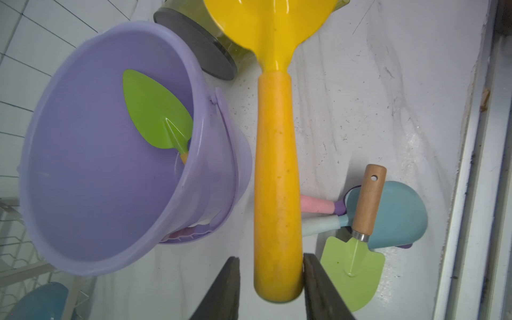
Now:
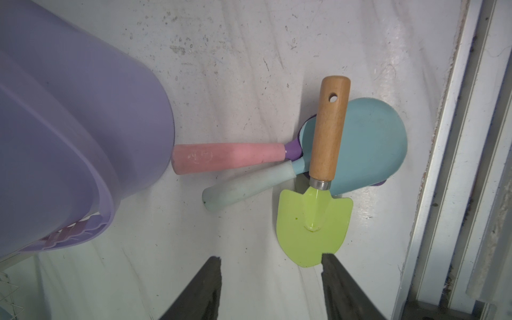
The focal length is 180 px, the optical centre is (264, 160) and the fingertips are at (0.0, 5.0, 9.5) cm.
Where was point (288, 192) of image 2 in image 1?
[333, 238]
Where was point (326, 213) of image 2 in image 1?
[362, 262]
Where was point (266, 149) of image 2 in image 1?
[321, 203]
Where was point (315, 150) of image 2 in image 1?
[359, 210]
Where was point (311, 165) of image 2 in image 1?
[354, 221]
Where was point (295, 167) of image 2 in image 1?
[340, 220]
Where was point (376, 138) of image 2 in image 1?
[403, 210]
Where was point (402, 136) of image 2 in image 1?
[423, 213]
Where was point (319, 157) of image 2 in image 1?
[362, 216]
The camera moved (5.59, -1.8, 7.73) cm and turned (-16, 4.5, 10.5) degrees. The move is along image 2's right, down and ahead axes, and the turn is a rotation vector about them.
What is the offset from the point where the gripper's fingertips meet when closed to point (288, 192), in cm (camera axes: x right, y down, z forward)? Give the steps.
In image 1: (333, 238)
Lens distortion: small
With the camera's turn undone = (333, 238) rotated by (16, -4.5, -10.5) degrees = (321, 171)
Disparity in x = 321 - 288 = 33 px
Pixels from centre = 321 - 264 = 57 px
Depth = (focal length · move right - pixels from centre · move ahead) / disparity = (180 · 5.59 - 57 · 7.73) / 33 = (1006.2 - 440.61) / 33 = 565.59 / 33 = 17.1 cm
Right of the camera ≈ 2.2 cm
Down from the camera ≈ 2.8 cm
Offset = (right, down, depth) - fingertips = (2.2, 2.8, 17.1) - (0.0, 5.0, 9.5) = (2.2, -2.2, 7.6) cm
Between the fingers? no
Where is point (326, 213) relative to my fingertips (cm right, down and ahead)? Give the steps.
In image 1: (362, 262)
Lens distortion: small, but non-square pixels can throw off triangulation
Depth ≈ 17.0 cm
Right of the camera ≈ 5.8 cm
Down from the camera ≈ 4.6 cm
Offset = (right, down, depth) - fingertips = (5.8, 4.6, 17.0) - (0.0, 5.0, 9.5) = (5.8, -0.4, 7.5) cm
Between the fingers? no
